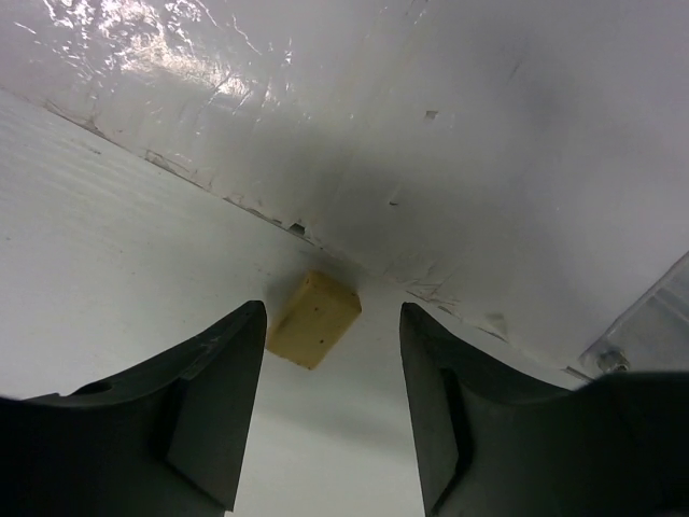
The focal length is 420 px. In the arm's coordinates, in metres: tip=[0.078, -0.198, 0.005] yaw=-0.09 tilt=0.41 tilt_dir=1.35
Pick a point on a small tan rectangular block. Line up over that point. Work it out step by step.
Small tan rectangular block: pixel (324, 307)
Going straight down, the gripper lands at: (330, 310)
Error right in the image ≈ -0.002 m
Error up in the image ≈ 0.003 m
Image right, in the arm's axes = (cos(yaw), sin(yaw)) = (cos(-0.09), sin(-0.09)) = (0.996, -0.090)
Image up, in the arm's axes = (-sin(yaw), cos(yaw)) = (0.090, 0.996)
Move = error right × image right + error up × image up = -0.002 × (0.996, -0.090) + 0.003 × (0.090, 0.996) = (-0.002, 0.003) m
Goal = tip + move = (0.078, -0.198) + (-0.002, 0.003) = (0.076, -0.195) m
Distance to move = √((-0.002)² + 0.003²) = 0.004 m
Lined up already (within 0.02 m)? 0.004 < 0.02, so yes
